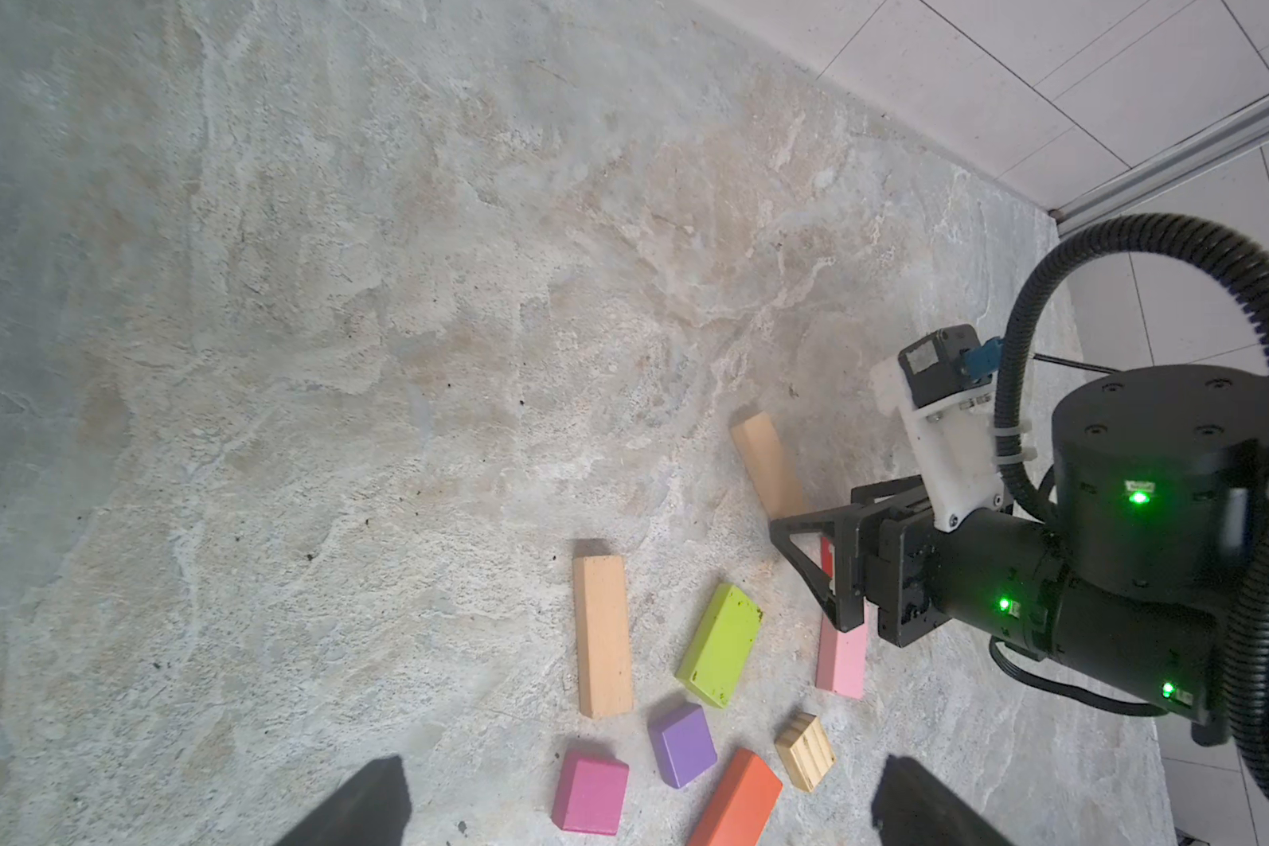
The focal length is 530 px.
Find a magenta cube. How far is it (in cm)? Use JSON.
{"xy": [591, 784], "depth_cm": 25.9}
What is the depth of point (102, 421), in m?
0.203
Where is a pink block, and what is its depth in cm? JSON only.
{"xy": [841, 649], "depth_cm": 35.7}
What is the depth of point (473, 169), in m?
0.296
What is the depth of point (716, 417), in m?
0.354
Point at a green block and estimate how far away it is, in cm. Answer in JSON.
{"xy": [735, 618], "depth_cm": 31.5}
